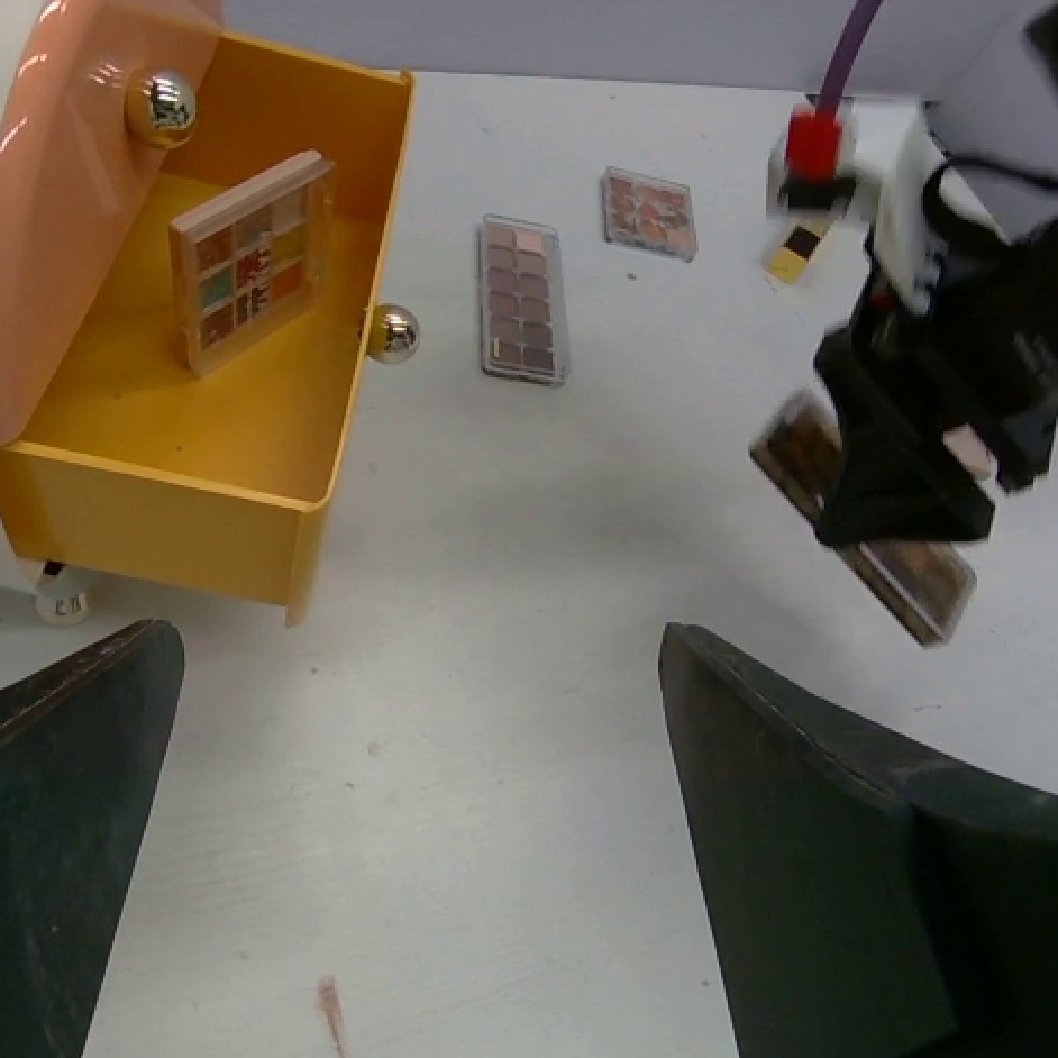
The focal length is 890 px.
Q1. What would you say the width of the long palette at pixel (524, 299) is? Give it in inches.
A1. Around 2.2 in across.

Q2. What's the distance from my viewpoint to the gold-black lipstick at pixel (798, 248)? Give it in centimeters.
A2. The depth is 62.8 cm.

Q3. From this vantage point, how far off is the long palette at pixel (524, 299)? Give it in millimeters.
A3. The long palette at pixel (524, 299) sits about 556 mm away.

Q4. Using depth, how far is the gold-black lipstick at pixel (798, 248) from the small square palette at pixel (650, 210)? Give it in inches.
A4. About 4.3 in apart.

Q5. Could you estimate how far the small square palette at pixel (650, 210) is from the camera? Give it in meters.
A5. Maybe 0.635 m.

